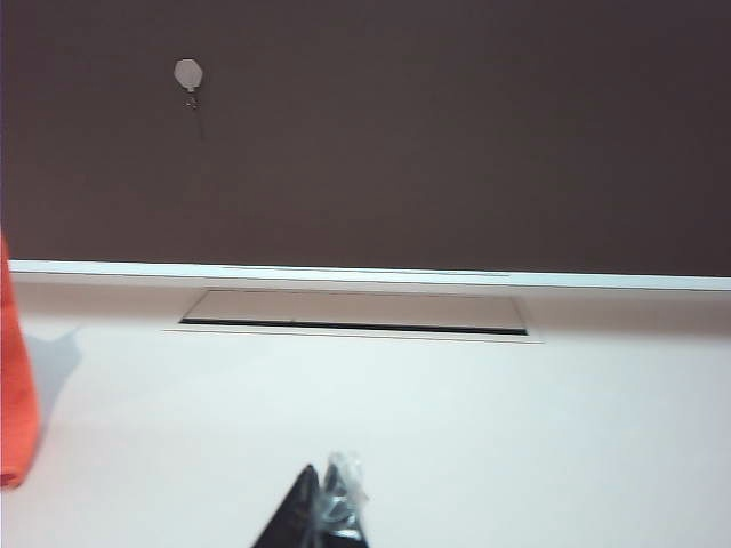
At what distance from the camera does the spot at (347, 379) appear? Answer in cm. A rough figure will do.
About 46 centimetres.
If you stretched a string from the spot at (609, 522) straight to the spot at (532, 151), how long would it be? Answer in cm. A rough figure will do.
About 40 centimetres.
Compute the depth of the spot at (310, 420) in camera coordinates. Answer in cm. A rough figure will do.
About 41 centimetres.
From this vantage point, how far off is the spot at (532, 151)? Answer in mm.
About 593 millimetres.
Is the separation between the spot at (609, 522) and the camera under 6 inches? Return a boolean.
False
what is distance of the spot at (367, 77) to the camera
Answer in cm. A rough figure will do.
About 57 centimetres.
